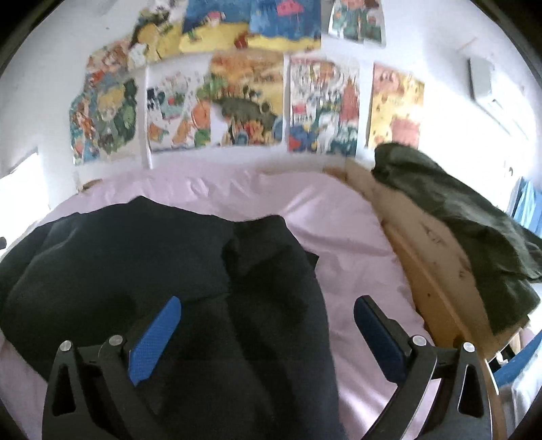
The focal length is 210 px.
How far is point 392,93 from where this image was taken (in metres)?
0.554

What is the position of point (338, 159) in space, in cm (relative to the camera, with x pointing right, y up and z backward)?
(26.6, 28.2, -71.5)

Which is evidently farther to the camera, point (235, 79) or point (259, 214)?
point (235, 79)

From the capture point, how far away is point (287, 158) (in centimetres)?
72.2

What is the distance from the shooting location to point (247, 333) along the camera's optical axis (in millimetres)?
128

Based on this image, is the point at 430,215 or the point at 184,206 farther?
the point at 184,206

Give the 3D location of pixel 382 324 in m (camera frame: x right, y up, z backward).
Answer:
(0.053, -0.041, -0.078)

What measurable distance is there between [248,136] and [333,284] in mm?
607

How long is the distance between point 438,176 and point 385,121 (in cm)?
39.7

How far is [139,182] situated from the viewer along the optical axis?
551 millimetres

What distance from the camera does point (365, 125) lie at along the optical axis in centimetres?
63.6

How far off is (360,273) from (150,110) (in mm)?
860

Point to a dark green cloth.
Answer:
[457, 210]

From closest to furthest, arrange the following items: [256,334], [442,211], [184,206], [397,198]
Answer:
1. [256,334]
2. [442,211]
3. [397,198]
4. [184,206]

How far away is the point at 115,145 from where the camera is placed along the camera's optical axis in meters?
0.659

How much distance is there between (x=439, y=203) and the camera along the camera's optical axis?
0.862ft

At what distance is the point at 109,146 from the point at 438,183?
3.829 ft

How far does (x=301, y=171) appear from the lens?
743 mm
